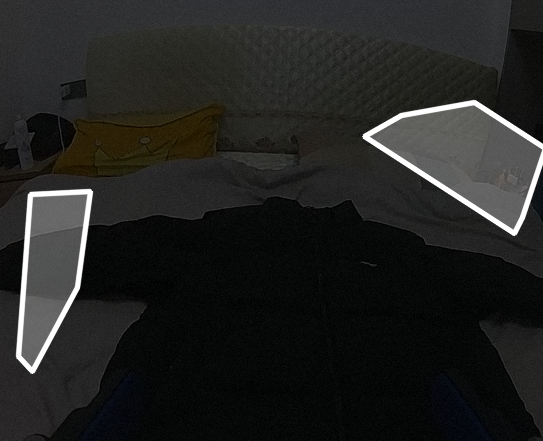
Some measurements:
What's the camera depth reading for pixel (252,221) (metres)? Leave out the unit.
0.699
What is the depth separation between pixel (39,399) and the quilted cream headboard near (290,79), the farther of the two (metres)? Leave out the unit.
0.911
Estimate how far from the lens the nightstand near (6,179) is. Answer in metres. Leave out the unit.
1.094
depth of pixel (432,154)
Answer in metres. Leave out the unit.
1.336
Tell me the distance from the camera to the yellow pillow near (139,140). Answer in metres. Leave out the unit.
1.176
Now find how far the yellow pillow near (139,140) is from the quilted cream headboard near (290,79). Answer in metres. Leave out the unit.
0.605
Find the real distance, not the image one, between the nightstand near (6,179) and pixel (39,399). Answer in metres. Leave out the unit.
1.155
